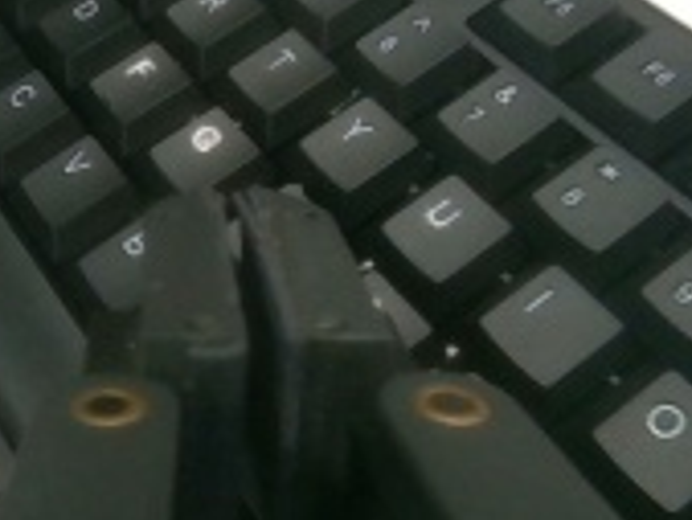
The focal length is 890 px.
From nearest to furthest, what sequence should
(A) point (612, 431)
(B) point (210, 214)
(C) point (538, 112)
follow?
(B) point (210, 214) < (A) point (612, 431) < (C) point (538, 112)

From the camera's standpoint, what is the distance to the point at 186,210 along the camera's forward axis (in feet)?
0.32

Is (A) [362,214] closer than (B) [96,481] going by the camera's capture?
No

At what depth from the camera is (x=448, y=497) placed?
0.06 metres

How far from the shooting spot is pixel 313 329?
0.08 metres

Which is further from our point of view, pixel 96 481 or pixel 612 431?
pixel 612 431

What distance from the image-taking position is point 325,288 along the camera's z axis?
0.271ft

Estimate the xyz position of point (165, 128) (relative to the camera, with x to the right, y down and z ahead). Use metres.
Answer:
(-0.030, -0.022, 0.144)

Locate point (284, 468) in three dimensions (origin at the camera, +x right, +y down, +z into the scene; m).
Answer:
(-0.006, 0.018, 0.079)

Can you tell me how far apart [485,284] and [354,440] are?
5.7 cm

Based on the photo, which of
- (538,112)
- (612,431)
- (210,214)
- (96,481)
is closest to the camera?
(96,481)

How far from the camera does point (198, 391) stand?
0.07 metres

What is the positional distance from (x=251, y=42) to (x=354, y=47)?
0.02m

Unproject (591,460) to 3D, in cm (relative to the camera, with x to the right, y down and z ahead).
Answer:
(2.9, 2.4, 11.9)

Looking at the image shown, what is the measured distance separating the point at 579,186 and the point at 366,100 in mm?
33

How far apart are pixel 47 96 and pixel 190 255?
7.2 cm

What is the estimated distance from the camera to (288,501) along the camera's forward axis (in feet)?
0.26

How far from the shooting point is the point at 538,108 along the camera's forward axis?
0.463 ft

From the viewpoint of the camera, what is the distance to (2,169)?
0.458 feet

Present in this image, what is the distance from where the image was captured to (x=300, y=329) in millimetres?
76

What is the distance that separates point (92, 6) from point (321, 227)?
0.275 ft

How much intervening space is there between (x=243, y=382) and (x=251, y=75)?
8.1 centimetres

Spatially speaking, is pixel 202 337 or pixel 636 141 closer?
pixel 202 337
